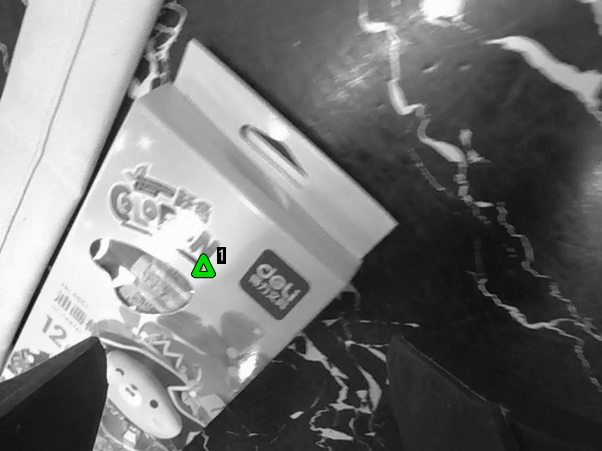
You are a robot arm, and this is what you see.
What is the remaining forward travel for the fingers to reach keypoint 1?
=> About 1.2 inches.
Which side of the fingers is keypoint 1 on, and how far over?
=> Something like 0.4 inches to the left.
